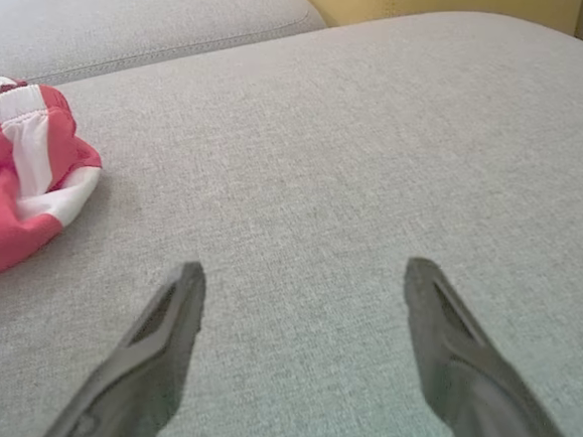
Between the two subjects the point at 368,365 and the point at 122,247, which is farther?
the point at 122,247

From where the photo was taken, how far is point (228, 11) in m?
0.639

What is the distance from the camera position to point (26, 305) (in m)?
0.206

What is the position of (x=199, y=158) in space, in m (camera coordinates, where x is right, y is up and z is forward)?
(-0.051, 0.033, 0.278)

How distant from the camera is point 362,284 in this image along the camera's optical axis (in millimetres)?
202

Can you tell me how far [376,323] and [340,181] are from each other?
8.8 centimetres

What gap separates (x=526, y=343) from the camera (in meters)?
0.177

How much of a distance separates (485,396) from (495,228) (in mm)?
161

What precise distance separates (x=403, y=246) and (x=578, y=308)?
71 mm

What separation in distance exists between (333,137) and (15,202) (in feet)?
0.540

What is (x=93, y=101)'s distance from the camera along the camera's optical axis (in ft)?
1.204

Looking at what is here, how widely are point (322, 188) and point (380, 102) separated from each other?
3.84 inches

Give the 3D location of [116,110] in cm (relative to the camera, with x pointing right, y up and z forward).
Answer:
(-12.0, 7.4, 34.4)

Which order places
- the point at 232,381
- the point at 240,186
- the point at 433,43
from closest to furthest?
the point at 232,381 < the point at 240,186 < the point at 433,43

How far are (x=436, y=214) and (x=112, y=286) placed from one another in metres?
0.147

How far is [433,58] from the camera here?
0.371m

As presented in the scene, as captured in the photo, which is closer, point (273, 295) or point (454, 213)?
point (273, 295)

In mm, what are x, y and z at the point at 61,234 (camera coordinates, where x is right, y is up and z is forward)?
(-110, -8, 238)

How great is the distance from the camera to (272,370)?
17.7 cm

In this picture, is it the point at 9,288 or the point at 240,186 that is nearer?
the point at 9,288

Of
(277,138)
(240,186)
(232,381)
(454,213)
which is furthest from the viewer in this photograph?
(277,138)

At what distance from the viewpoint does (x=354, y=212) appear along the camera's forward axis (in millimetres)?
233

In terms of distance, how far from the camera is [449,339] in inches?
3.24
